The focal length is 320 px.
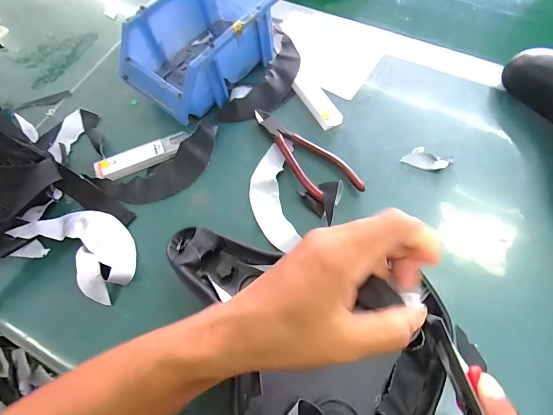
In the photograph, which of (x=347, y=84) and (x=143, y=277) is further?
(x=347, y=84)

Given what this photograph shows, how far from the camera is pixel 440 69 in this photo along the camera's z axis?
0.418 meters

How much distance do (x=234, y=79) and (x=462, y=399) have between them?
1.300 feet

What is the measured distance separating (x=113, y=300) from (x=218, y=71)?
26.5cm

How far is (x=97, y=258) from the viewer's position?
322 millimetres

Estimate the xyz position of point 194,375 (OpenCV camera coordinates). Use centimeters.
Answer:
(-4.4, 9.0, 17.4)

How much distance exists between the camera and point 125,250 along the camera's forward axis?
336mm

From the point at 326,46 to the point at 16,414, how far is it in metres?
0.476

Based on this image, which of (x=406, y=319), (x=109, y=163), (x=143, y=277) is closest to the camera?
(x=406, y=319)

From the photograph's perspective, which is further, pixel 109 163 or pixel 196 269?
pixel 109 163

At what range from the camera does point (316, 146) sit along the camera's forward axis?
14.28 inches

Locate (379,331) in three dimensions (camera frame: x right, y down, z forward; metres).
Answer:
(0.053, 0.063, 0.162)

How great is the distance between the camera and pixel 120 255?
0.331 meters

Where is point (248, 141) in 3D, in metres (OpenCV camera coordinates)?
(-0.033, -0.078, 0.382)

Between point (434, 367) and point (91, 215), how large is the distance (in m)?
0.353

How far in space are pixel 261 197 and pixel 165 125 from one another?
16.9cm

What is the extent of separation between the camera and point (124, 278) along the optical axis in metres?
0.316

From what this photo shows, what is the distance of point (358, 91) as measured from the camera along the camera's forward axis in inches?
15.88

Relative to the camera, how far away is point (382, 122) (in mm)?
379

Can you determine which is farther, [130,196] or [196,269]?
[130,196]

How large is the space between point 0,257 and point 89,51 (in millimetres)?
312

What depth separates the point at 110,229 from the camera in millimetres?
343

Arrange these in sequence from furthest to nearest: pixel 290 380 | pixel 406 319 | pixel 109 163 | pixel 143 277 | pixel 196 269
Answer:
pixel 109 163 → pixel 143 277 → pixel 196 269 → pixel 290 380 → pixel 406 319
